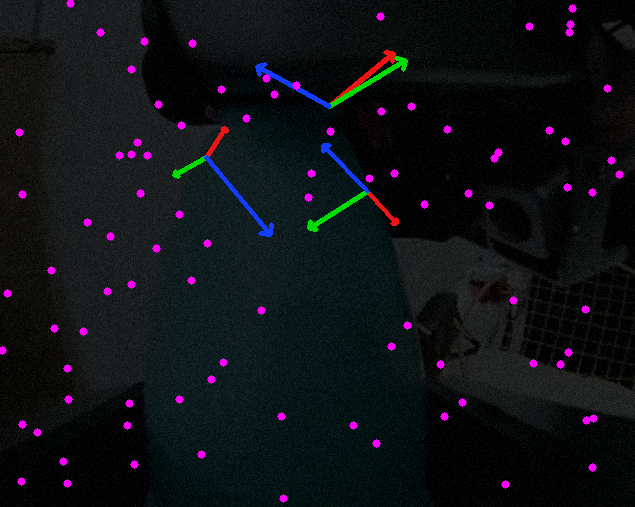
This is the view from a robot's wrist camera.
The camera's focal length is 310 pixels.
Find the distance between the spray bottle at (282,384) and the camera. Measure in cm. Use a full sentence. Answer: The scene depth at the spray bottle at (282,384) is 5.3 cm.
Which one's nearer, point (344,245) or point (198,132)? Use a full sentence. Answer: Depth-wise, of point (344,245) and point (198,132), the nearer is point (344,245).
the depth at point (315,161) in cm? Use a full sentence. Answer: Point (315,161) appears at a camera distance of 6.3 cm.
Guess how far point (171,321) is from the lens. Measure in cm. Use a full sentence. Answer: From where the picture was taken, point (171,321) is about 6.0 cm away.
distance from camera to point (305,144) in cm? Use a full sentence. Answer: Along the camera's viewing axis, point (305,144) is 6.3 cm out.
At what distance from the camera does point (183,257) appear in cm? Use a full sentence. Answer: From the lens, point (183,257) is about 6.1 cm away.
